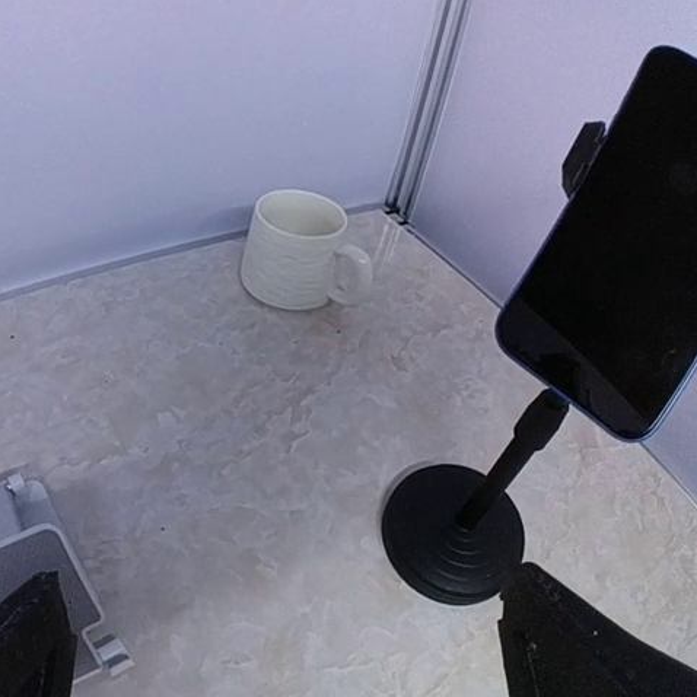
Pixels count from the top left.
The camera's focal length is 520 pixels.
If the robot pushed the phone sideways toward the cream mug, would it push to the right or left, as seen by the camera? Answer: left
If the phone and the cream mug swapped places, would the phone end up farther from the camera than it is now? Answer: yes
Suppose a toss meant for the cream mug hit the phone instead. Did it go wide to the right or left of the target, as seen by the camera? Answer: right
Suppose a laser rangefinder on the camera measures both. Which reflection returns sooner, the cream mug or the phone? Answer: the phone
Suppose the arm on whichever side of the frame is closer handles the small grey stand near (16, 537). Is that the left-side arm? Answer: yes
